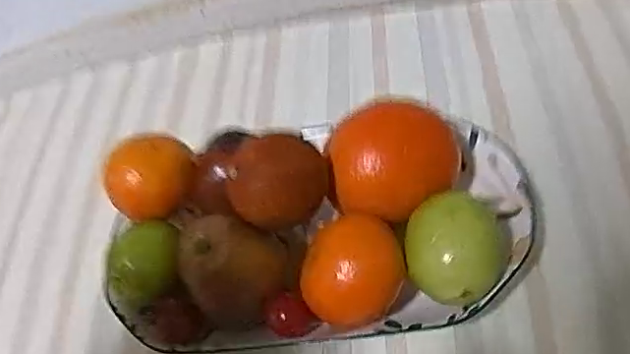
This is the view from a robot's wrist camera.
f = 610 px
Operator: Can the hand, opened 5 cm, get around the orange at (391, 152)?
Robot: No
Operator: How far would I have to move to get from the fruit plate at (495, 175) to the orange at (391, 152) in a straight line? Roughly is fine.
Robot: Best guess: 8 cm.
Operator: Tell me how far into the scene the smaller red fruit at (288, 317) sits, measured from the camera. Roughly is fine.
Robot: That's 33 cm.
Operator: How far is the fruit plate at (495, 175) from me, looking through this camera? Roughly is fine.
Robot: 38 cm from the camera.
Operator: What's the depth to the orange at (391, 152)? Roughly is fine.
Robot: It's about 33 cm away.
